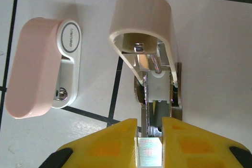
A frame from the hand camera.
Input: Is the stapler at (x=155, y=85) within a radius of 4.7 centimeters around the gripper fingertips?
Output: Yes.
